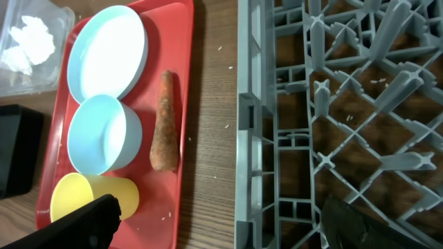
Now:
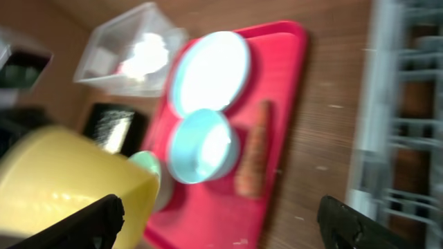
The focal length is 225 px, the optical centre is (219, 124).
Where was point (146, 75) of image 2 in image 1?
[33, 68]
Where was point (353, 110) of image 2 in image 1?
hidden
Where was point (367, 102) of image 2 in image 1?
[238, 49]
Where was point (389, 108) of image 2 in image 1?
[263, 56]
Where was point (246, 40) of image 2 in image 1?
[142, 14]
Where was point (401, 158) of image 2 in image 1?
[281, 103]
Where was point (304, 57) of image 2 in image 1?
[197, 25]
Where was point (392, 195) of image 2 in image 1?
[280, 135]
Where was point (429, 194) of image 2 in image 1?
[305, 126]
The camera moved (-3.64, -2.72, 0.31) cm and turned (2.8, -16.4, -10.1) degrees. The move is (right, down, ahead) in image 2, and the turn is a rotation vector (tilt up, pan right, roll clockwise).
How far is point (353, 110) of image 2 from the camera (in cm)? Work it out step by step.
Same point in image 1: hidden, so can't triangulate
Depth by eye ≈ 26.7 cm
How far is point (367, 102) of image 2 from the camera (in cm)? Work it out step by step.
Same point in image 1: (238, 49)
Lens distortion: small
Without the rotation = (238, 49) rotated by (-2.8, 16.4, 10.1) degrees = (318, 66)
Parallax in x = 318 - 367 = -49 px
Pixels from centre = 318 - 219 = 99 px
Depth = (focal length · move right - pixels from centre · move ahead) / parallax = (225 · (-3.64) - 99 · 0.31) / (-49) = (-819 - 30.69) / (-49) = -849.69 / (-49) = 17.3 cm
